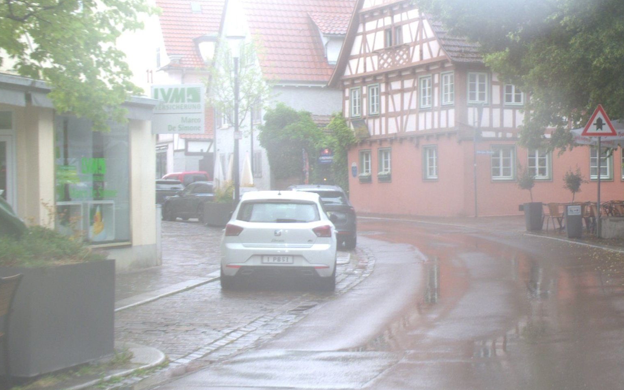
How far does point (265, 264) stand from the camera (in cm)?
1997

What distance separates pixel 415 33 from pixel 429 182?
219 inches

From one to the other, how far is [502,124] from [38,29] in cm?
3834

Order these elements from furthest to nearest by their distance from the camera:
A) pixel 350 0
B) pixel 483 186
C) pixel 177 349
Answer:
pixel 350 0 > pixel 483 186 > pixel 177 349

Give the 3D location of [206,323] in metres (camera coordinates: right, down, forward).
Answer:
(-1.17, 1.42, 15.48)

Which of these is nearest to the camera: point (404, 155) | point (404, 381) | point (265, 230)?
point (404, 381)

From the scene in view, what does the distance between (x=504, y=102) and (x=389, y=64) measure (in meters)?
6.16

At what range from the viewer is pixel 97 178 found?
23.1 meters

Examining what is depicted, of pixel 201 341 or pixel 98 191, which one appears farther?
pixel 98 191

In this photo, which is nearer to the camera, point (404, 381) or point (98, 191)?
point (404, 381)

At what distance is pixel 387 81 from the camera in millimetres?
54107

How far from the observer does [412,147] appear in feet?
173

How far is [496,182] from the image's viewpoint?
49.0 meters

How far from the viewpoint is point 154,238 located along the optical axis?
24153 mm

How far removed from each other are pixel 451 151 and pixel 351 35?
16.8 m

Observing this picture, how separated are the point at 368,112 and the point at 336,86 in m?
9.28

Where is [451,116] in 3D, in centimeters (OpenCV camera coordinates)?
(499, -278, 4976)

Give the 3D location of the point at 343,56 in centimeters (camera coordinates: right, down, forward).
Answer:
(146, -644, 6535)

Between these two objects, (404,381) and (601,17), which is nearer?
(404,381)

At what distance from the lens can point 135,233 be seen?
77.9ft

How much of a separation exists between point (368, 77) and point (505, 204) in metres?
9.36

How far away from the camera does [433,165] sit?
2018 inches

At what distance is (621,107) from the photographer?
33302 millimetres
